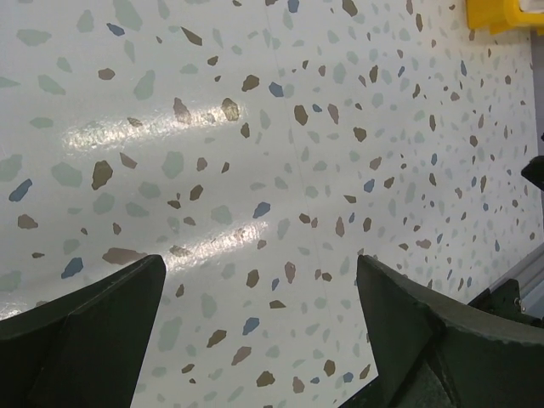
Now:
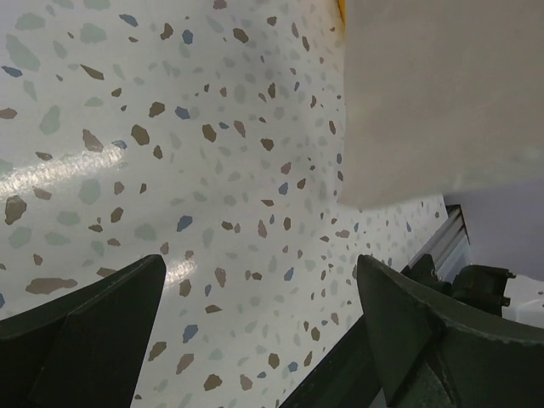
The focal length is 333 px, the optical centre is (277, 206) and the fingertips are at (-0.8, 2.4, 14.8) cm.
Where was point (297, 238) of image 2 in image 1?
[374, 241]
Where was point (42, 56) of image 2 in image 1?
[144, 15]
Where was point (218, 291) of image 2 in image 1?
[285, 287]
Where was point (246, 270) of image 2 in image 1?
[317, 269]
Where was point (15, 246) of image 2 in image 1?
[98, 213]
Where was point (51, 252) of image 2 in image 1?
[129, 223]
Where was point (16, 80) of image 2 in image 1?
[118, 39]
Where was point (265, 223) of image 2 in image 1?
[344, 221]
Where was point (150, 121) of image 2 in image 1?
[242, 95]
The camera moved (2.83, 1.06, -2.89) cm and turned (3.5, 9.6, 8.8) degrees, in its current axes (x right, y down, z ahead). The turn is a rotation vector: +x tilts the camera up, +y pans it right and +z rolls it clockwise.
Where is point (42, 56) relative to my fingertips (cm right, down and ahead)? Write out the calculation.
In image 1: (144, 15)
Lens distortion: too large to triangulate
Depth ≈ 25.0 cm
Right of the camera ≈ -18.0 cm
Down from the camera ≈ -11.5 cm
From the fingertips = (right, down, depth) - fingertips = (-18.0, -11.5, 25.0) - (-0.8, 2.4, 14.8) = (-17.2, -13.9, 10.2) cm
Between the fingers? no
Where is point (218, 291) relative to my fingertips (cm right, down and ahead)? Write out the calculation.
In image 1: (285, 287)
Lens distortion: small
With the camera's turn undone = (285, 287) rotated by (-3.5, -9.6, -8.8) degrees = (243, 312)
Shift in x = 243 - 218 = 25 px
Pixels from centre = 243 - 277 = -34 px
Depth = (focal length · move right - pixels from centre · move ahead) / shift = (333 · 2.83 - (-34) · (-2.89)) / 25 = (942.39 - 98.26) / 25 = 844.13 / 25 = 33.8 cm
Right of the camera = (x - centre x) · depth / focal length = (218 - 277) · 33.8 / 333 = -6.0 cm
Down from the camera = (y - centre y) · depth / focal length = (291 - 206) · 33.8 / 333 = 8.6 cm
From the fingertips = (right, down, depth) - fingertips = (-6.0, 8.6, 33.8) - (-0.8, 2.4, 14.8) = (-5.2, 6.2, 19.0) cm
Between the fingers? no
